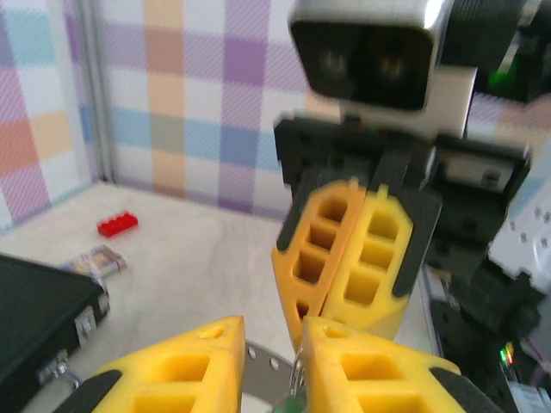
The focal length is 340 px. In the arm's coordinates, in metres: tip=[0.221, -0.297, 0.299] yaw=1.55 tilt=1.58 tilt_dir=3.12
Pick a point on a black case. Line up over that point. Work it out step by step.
Black case: at (52, 307)
Spot straight below the gripper: below the image
Error right in the image: about -0.222 m
Error up in the image: about 0.216 m
Image right, in the arm's axes = (cos(yaw), sin(yaw)) = (cos(1.55), sin(1.55)) = (0.021, 1.000)
Image up, in the arm's axes = (-sin(yaw), cos(yaw)) = (-1.000, 0.021)
Move = error right * image right + error up * image up = -0.222 * (0.021, 1.000) + 0.216 * (-1.000, 0.021) = (-0.221, -0.217) m
Goal = tip + move = (0.221, -0.297) + (-0.221, -0.217) = (0.000, -0.514) m
Length of the move = sqrt((-0.221)^2 + (-0.217)^2) = 0.310 m
Lined up already (within 0.02 m)? 0.310 >= 0.02, so no
